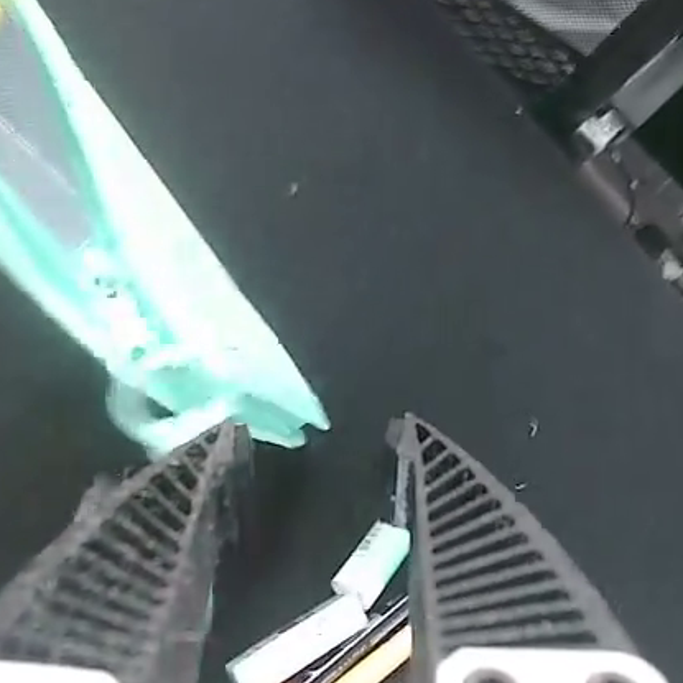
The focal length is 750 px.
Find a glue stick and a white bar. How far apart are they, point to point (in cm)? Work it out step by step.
Glue stick: pixel (372, 562), depth ≈ 34.4 cm
White bar: pixel (295, 642), depth ≈ 31.7 cm
Gap in the image plane ≈ 4.3 cm
Depth gap = 34.4 - 31.7 = 2.7 cm
Straight-line distance = √(gap in the image plane² + depth gap²) = √(4.3² + 2.7²) = 5.1 cm
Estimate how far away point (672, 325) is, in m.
0.464
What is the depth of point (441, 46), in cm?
49.3
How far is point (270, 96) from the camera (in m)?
0.430
